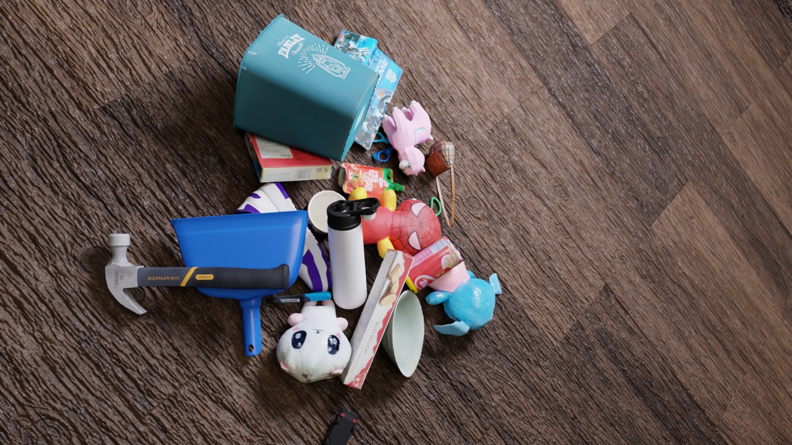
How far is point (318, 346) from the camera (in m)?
1.03
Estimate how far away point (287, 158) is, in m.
1.12
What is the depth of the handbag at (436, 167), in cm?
128.9
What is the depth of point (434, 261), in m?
1.14
